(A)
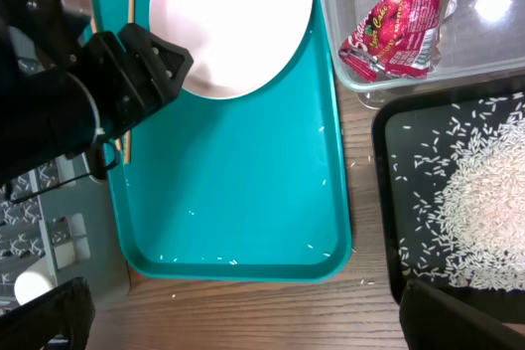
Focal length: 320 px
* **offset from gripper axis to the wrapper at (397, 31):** right: 10.3 centimetres, up: 7.1 centimetres
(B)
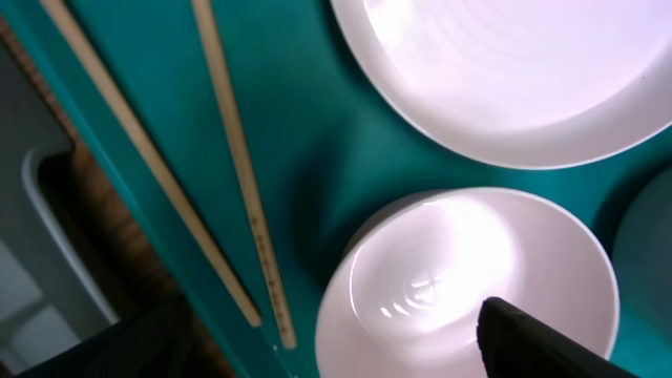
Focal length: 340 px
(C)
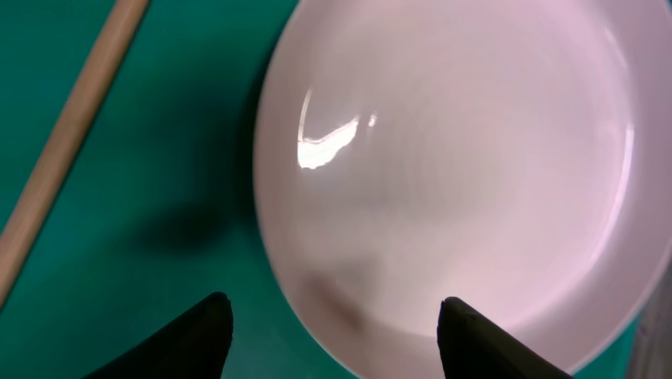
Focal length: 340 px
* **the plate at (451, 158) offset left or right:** right: 5.0 centimetres
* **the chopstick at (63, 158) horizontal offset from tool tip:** left: 8.9 centimetres
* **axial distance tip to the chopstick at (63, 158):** 3.3 centimetres
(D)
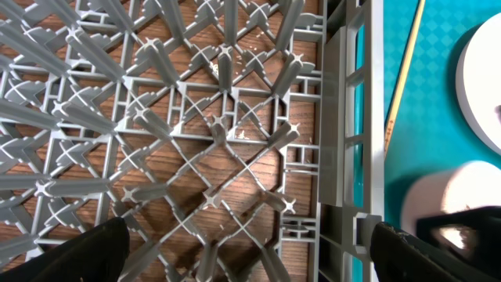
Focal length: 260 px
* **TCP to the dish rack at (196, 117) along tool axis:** 17.0 centimetres
